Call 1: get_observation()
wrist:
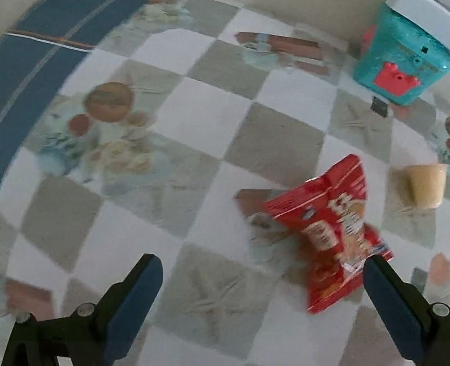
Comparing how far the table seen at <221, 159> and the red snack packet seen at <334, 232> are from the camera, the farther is the table.
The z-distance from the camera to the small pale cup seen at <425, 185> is 16 cm.
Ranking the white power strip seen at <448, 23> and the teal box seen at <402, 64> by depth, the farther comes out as the teal box.
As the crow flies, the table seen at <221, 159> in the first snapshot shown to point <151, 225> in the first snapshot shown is 7 cm.
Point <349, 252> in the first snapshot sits 12 cm from the camera.
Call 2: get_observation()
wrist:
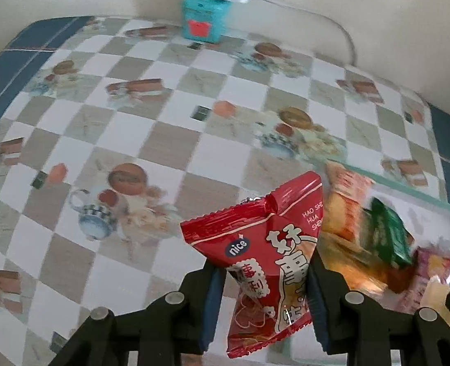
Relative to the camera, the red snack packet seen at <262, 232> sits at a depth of 10 cm.
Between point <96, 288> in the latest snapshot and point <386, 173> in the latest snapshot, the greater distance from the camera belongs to point <386, 173> in the latest snapshot.
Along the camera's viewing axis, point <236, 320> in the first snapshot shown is 14 cm out.
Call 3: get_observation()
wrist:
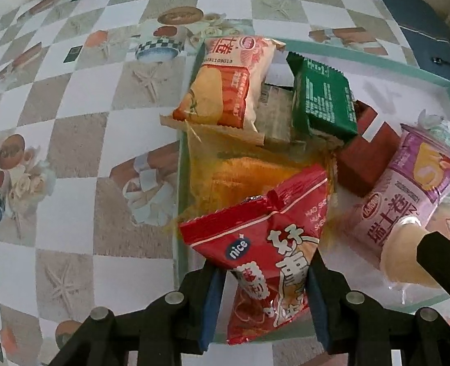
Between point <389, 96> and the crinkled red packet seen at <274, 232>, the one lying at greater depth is point <389, 96>.
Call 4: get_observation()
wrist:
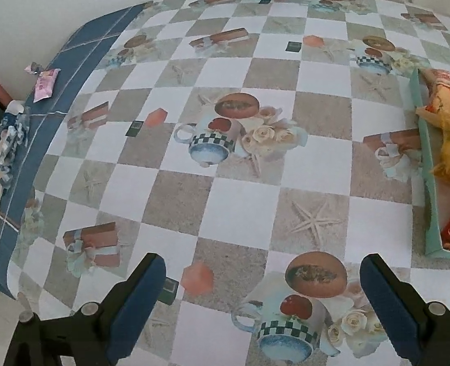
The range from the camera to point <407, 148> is 21 cm.
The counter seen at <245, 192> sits 24 cm from the camera.
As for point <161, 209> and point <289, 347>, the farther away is point <161, 209>.
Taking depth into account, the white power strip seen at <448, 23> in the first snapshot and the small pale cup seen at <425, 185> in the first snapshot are 15 cm apart.
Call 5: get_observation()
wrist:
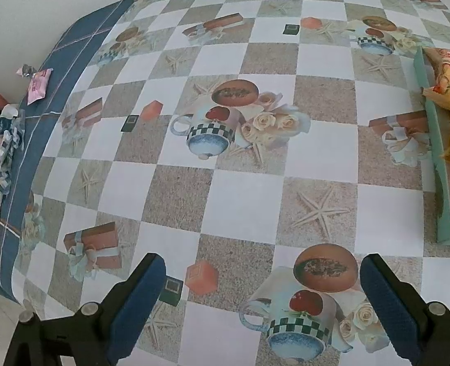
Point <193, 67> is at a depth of 30 cm.
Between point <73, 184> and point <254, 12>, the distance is 36 cm.
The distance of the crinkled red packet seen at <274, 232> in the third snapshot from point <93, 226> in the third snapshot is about 15 cm.
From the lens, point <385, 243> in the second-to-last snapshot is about 19 cm away.
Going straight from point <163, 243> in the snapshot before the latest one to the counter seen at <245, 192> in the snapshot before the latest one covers 9 cm.
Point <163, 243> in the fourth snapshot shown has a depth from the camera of 24 cm.
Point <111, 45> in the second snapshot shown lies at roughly 40 cm from the camera.
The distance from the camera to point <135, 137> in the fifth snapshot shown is 29 cm.
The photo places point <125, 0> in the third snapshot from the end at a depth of 26 cm.
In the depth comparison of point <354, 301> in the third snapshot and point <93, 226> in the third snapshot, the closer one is point <354, 301> in the third snapshot.
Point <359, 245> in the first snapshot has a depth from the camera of 13 cm.
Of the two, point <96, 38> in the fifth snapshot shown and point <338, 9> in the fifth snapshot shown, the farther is point <96, 38> in the fifth snapshot shown.
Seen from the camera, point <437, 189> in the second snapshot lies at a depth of 32 cm.
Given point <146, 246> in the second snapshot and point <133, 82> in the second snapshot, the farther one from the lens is point <133, 82> in the second snapshot.
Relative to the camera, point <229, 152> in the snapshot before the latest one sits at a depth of 26 cm.
